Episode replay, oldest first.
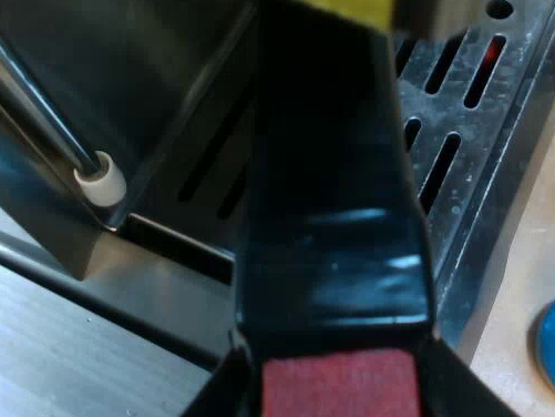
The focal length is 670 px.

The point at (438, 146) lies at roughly 9.7 in from the camera.
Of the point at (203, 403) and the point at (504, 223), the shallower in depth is the point at (203, 403).
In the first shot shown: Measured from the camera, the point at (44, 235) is 8.5 in away.
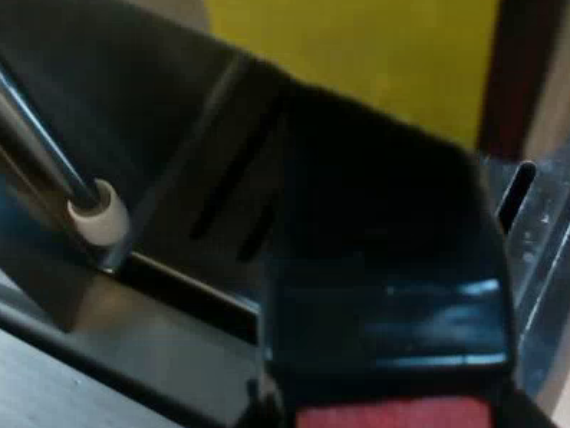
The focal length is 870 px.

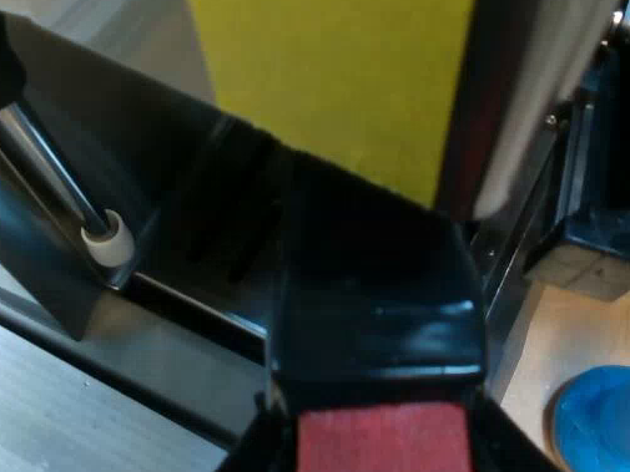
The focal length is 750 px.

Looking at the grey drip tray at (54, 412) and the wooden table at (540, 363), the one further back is the wooden table.
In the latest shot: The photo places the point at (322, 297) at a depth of 3.5 in.
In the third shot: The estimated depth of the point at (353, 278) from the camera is 3.6 in.
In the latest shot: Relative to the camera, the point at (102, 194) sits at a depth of 9.1 in.
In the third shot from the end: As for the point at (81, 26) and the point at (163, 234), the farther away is the point at (163, 234).
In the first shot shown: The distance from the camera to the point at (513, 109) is 9.9 in.
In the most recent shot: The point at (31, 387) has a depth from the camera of 9.8 in.
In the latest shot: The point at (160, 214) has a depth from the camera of 10.5 in.
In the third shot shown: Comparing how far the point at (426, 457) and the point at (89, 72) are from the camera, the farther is the point at (89, 72).
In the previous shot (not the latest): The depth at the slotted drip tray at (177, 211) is 10.4 in.
